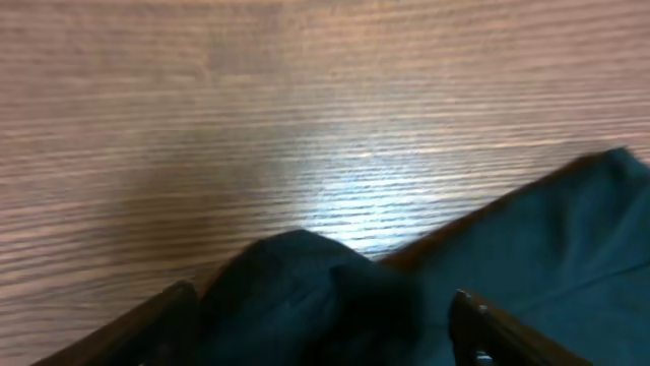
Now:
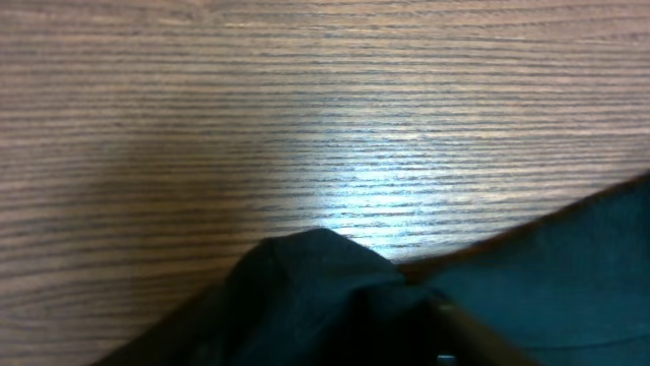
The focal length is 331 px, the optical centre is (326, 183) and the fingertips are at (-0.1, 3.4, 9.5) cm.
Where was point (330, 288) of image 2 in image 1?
[311, 272]
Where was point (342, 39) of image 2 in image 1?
[309, 84]
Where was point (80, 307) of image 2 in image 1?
[120, 292]
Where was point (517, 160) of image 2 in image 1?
[448, 169]
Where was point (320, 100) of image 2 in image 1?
[294, 131]
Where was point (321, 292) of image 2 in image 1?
[304, 276]
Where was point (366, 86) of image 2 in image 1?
[328, 119]
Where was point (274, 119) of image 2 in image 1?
[260, 147]
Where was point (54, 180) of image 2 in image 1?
[99, 200]
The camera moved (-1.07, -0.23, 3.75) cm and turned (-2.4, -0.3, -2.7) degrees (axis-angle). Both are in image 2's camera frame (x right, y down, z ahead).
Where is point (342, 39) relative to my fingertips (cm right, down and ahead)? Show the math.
Same point in image 1: (309, 84)
Lens distortion: small
Corrected for the turn = (309, 84) rotated by (2.4, 0.3, 2.7) degrees = (316, 68)
Parallax in y = 68 − 39 = 29 px
Pixels from centre = 68 − 183 = -115 px
Depth = (focal length × move down − pixels from centre × move ahead) / parallax = (331 × (-0.23) − (-115) × 3.75) / 29 = (-76.13 − (-431.25)) / 29 = 355.12 / 29 = 12.2 cm
Right of the camera = (x − centre x) × depth / focal length = (342 − 326) × 12.2 / 331 = 0.6 cm
Down from the camera = (y − centre y) × depth / focal length = (39 − 183) × 12.2 / 331 = -5.3 cm
From the fingertips = (right, down, depth) − fingertips = (0.6, -5.3, 12.2) − (-0.1, 3.4, 9.5) = (0.7, -8.7, 2.7) cm
Between the fingers? no
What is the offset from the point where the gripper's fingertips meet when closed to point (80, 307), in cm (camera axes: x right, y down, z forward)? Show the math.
Same point in image 1: (120, 292)
Lens distortion: small
Corrected for the turn = (120, 292) rotated by (2.4, 0.3, 2.7) degrees = (120, 267)
Parallax in x = 120 − 80 = 40 px
Pixels from centre = 120 − 326 = -206 px
Depth = (focal length × move right − pixels from centre × move ahead) / parallax = (331 × (-1.07) − (-206) × 3.75) / 40 = (-354.17 − (-772.5)) / 40 = 418.33 / 40 = 10.5 cm
Right of the camera = (x − centre x) × depth / focal length = (80 − 326) × 10.5 / 331 = -7.8 cm
Down from the camera = (y − centre y) × depth / focal length = (307 − 183) × 10.5 / 331 = 3.9 cm
From the fingertips = (right, down, depth) − fingertips = (-7.8, 3.9, 10.5) − (-0.1, 3.4, 9.5) = (-7.7, 0.5, 1.0) cm
Between the fingers? no
